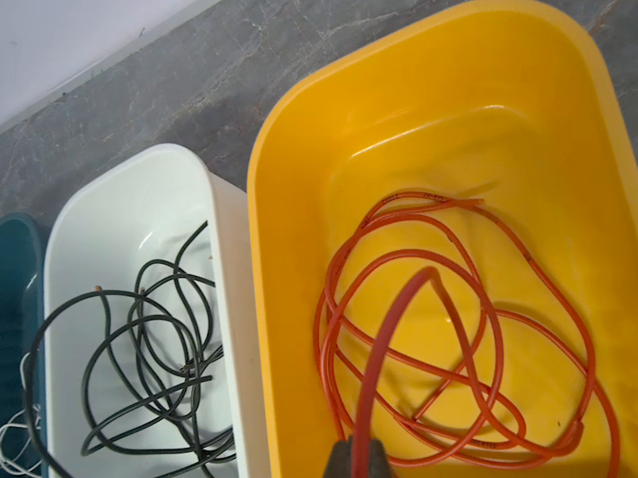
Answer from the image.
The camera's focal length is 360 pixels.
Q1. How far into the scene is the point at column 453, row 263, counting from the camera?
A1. About 19.4 centimeters from the camera.

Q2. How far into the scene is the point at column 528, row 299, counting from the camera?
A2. About 17.6 centimeters from the camera.

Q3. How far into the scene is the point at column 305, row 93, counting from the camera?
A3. About 18.9 centimeters from the camera.

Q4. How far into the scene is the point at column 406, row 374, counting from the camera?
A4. About 20.1 centimeters from the camera.

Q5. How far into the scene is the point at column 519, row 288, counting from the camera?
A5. About 17.9 centimeters from the camera.

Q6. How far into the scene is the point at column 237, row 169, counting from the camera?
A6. About 29.4 centimeters from the camera.

